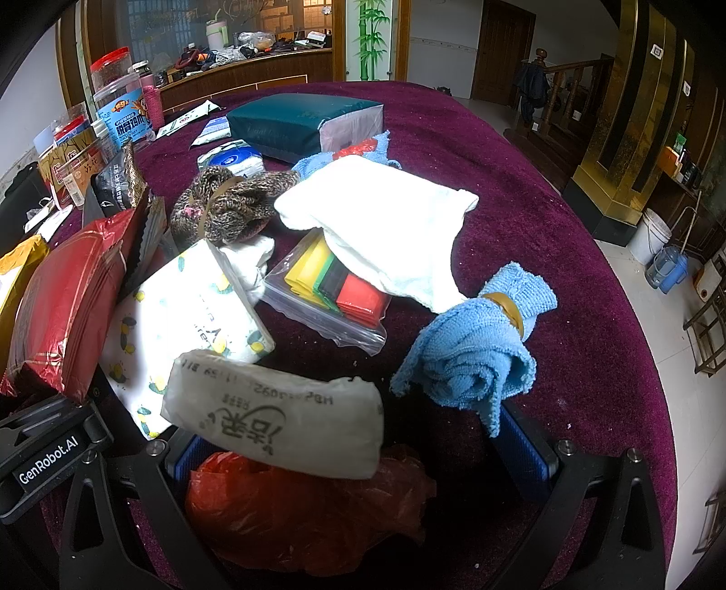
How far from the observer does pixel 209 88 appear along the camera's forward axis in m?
0.733

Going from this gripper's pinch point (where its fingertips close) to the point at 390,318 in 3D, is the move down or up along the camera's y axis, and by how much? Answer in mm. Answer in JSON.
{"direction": "up", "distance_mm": 30}

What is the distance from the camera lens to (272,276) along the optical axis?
13.2 centimetres

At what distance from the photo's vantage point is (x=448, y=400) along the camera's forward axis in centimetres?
9.3

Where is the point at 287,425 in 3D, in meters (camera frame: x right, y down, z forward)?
(-0.018, 0.030, 0.063)

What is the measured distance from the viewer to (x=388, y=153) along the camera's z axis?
9.60 inches

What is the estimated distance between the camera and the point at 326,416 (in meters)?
0.065

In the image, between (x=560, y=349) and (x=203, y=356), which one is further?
(x=560, y=349)

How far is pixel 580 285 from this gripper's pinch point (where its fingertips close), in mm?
155

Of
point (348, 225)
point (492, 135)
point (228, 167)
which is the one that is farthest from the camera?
point (492, 135)

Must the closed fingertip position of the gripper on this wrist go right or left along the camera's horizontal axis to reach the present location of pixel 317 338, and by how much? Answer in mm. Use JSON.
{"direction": "left", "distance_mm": 21}

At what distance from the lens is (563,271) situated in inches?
6.05

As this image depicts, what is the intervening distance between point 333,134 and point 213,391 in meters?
0.196

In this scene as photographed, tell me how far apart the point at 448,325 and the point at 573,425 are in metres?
0.088

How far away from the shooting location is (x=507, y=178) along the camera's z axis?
0.728 feet

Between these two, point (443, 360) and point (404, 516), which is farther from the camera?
point (443, 360)

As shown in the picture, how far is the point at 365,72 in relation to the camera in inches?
35.98

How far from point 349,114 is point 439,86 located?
440.9cm

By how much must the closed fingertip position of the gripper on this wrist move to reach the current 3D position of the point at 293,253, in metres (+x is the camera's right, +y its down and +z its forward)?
(-0.036, -0.062, 0.008)

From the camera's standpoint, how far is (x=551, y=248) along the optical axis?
16.6cm

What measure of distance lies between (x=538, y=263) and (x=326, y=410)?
164 millimetres

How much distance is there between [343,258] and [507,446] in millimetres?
102

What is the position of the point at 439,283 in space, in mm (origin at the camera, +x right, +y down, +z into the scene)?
(34, -10, 122)

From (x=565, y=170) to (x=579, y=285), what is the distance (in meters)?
2.463

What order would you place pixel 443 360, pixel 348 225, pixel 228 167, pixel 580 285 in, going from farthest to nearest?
pixel 228 167
pixel 580 285
pixel 348 225
pixel 443 360

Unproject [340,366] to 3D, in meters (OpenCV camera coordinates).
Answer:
(-0.009, 0.026, 0.117)

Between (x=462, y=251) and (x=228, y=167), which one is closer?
(x=462, y=251)
